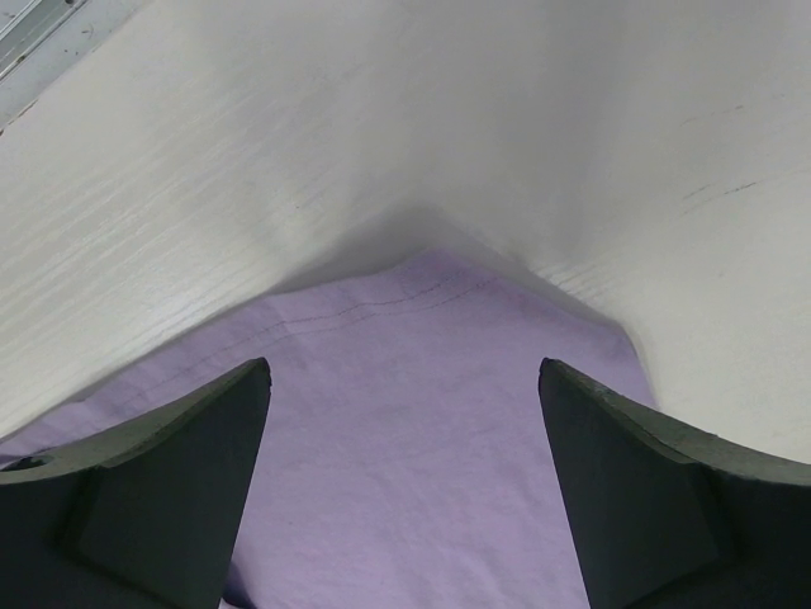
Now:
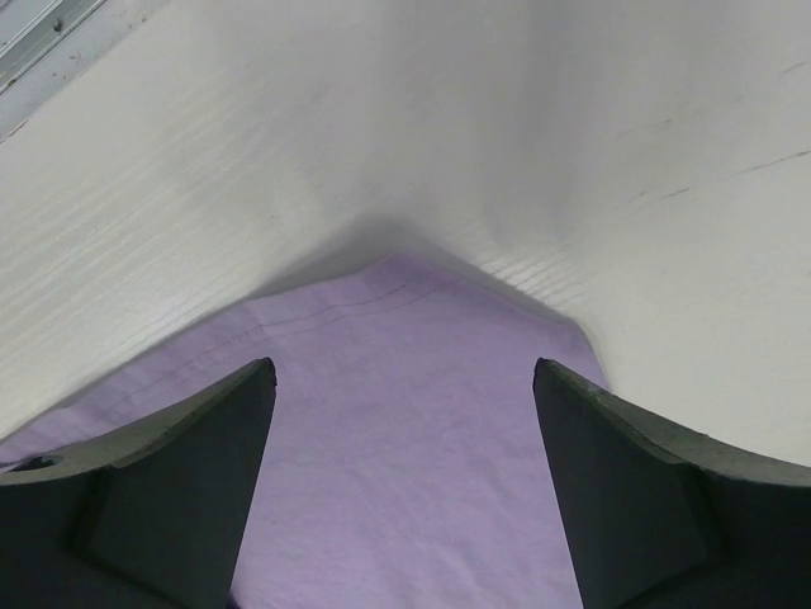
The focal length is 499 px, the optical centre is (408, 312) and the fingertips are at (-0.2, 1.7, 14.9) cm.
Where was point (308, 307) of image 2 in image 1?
[333, 305]
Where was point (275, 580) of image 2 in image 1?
[291, 580]
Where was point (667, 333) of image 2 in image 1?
[720, 339]
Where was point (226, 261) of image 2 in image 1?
[246, 254]
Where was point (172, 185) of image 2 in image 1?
[188, 173]
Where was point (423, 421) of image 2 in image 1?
[451, 426]
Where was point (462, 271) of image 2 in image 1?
[500, 269]
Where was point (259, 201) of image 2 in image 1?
[281, 191]
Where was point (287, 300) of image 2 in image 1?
[311, 296]
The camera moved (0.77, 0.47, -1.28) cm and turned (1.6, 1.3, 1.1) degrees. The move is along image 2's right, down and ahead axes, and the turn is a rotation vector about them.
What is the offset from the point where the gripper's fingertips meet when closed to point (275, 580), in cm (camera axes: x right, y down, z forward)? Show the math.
Same point in image 1: (291, 580)
Lens distortion: small
Corrected for the turn = (291, 580) rotated by (-1.6, -1.3, -1.1) degrees = (282, 602)
Parallax in y = 602 − 580 = 22 px
Pixels from centre = 602 − 312 = 290 px
Depth = (focal length × move down − pixels from centre × move ahead) ÷ parallax = (499 × 0.47 − 290 × (-1.28)) ÷ 22 = (234.53 − (-371.2)) ÷ 22 = 605.73 ÷ 22 = 27.5 cm
Right of the camera = (x − centre x) × depth ÷ focal length = (275 − 408) × 27.5 ÷ 499 = -7.3 cm
Down from the camera = (y − centre y) × depth ÷ focal length = (580 − 312) × 27.5 ÷ 499 = 14.8 cm
From the fingertips = (right, down, depth) − fingertips = (-7.3, 14.8, 27.5) − (-0.2, 1.7, 14.9) = (-7.1, 13.1, 12.6) cm
Between the fingers? no
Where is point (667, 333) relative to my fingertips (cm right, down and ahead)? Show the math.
Same point in image 1: (720, 339)
Lens distortion: small
Corrected for the turn = (720, 339) rotated by (-1.6, -1.3, -1.1) degrees = (706, 347)
Parallax in x = 706 − 667 = 39 px
Pixels from centre = 706 − 408 = 298 px
Depth = (focal length × move right − pixels from centre × move ahead) ÷ parallax = (499 × 0.77 − 298 × (-1.28)) ÷ 39 = (384.23 − (-381.44)) ÷ 39 = 765.67 ÷ 39 = 19.6 cm
Right of the camera = (x − centre x) × depth ÷ focal length = (667 − 408) × 19.6 ÷ 499 = 10.2 cm
Down from the camera = (y − centre y) × depth ÷ focal length = (333 − 312) × 19.6 ÷ 499 = 0.8 cm
From the fingertips = (right, down, depth) − fingertips = (10.2, 0.8, 19.6) − (-0.2, 1.7, 14.9) = (10.4, -0.9, 4.7) cm
Between the fingers? no
